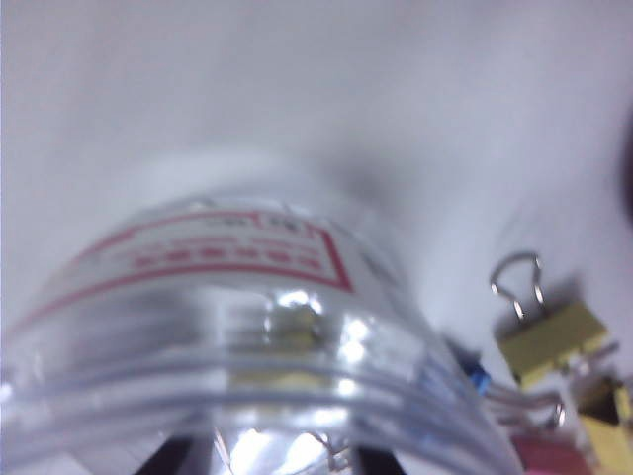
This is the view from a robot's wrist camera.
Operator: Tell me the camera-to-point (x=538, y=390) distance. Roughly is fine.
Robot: 13 cm
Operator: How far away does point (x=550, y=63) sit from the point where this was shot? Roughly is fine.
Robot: 10 cm
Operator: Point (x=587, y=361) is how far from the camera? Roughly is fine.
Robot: 13 cm
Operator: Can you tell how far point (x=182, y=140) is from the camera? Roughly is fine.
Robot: 9 cm
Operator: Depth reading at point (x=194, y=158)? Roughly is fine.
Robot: 10 cm
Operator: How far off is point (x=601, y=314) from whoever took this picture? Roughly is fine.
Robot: 13 cm
